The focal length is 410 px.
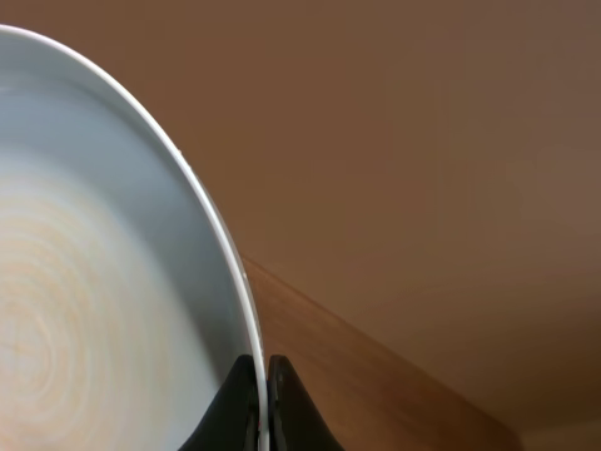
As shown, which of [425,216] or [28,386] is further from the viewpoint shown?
[425,216]

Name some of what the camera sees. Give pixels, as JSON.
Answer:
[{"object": "held plate", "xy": [28, 251]}]

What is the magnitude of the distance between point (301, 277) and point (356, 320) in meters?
0.130

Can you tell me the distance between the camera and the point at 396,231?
20.47 inches

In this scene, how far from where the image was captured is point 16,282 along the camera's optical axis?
0.121 m

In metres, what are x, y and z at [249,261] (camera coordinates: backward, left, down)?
(-0.561, 0.071, 0.050)

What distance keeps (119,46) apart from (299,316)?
40.9 centimetres

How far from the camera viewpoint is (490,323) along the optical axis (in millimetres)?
645

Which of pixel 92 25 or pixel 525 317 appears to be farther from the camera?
pixel 525 317

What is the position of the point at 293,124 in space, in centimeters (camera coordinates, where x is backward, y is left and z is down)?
(-42.5, 0.8, -10.5)

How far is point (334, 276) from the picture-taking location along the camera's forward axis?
0.577m

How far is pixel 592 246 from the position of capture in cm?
53.6

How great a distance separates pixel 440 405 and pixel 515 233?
0.376 metres

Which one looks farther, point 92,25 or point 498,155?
point 498,155

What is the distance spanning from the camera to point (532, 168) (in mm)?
460

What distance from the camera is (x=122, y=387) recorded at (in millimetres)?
118

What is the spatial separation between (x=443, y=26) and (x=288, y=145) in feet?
0.591

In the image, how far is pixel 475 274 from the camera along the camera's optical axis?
573 mm
